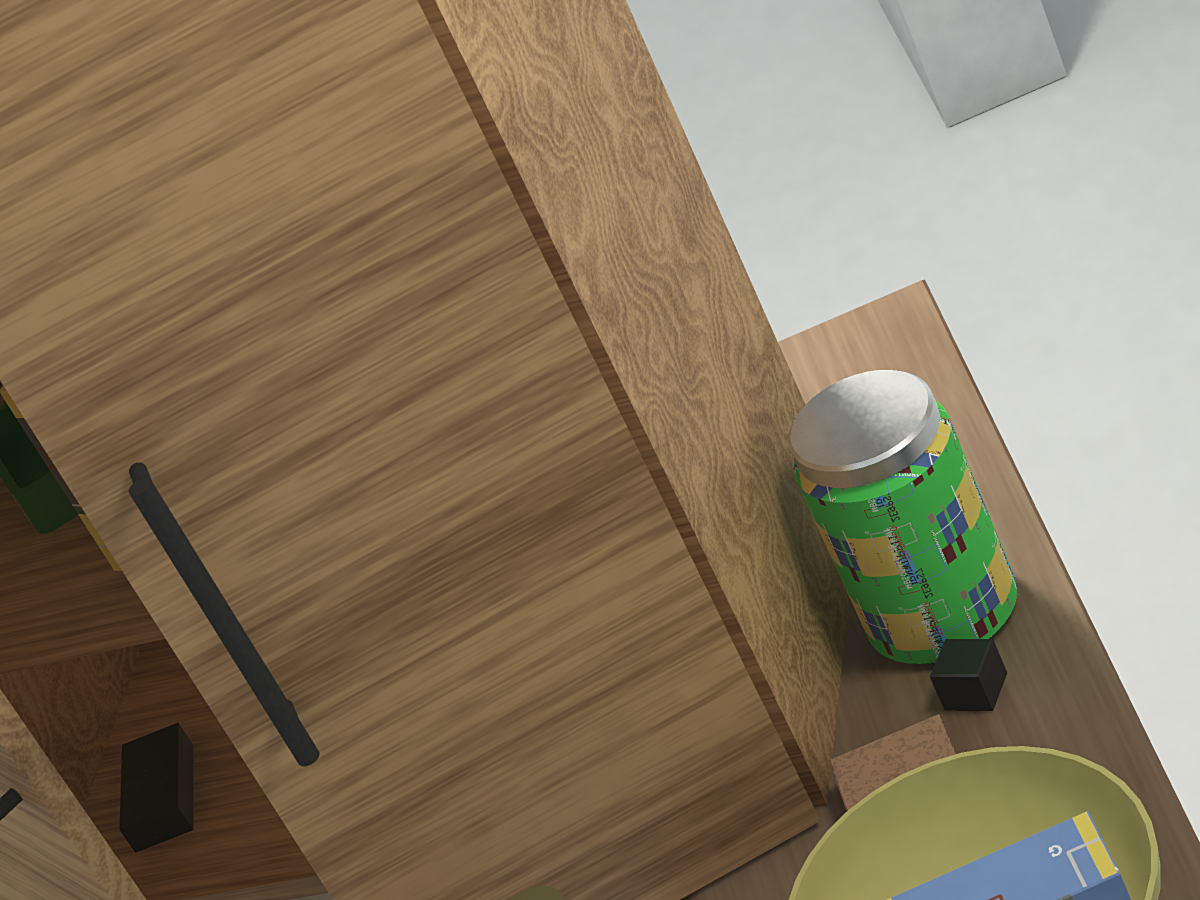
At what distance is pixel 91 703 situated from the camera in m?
1.768

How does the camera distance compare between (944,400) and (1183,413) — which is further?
(1183,413)

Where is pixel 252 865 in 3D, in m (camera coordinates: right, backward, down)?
(-0.190, -1.636, 0.227)

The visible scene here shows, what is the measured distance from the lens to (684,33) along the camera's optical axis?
166.36 inches

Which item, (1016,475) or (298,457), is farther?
(1016,475)

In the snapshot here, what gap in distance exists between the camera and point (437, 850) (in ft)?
4.730

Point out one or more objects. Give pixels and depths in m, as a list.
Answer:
- cube (968, 674): 1.515 m
- block (157, 788): 1.688 m

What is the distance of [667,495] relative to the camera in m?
1.401

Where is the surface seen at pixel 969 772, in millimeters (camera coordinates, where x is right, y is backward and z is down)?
(177, -1432, 154)

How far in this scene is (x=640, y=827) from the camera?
1474 millimetres

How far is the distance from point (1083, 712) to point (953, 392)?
11.68 inches

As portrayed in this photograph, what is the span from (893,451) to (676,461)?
0.443 feet

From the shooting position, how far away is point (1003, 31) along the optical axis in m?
3.703

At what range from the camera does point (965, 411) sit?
5.668 ft

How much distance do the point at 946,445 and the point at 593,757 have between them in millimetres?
242

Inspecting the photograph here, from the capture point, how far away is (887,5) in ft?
12.823

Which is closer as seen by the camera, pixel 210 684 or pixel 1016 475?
pixel 210 684

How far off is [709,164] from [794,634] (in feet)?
8.012
